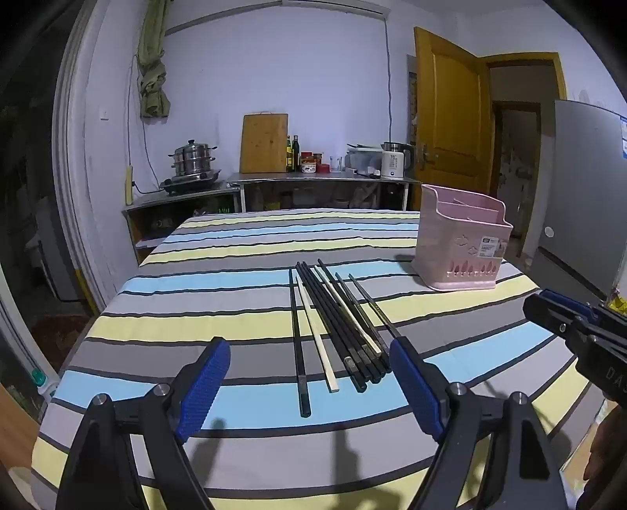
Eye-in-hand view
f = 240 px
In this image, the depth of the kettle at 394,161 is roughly 1280 millimetres.
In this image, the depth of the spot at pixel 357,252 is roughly 426 millimetres.
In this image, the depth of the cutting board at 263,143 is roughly 1464 millimetres.
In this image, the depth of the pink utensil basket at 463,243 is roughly 285 millimetres.
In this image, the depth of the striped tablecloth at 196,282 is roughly 333 millimetres.
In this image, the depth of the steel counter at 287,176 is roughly 1350 millimetres.
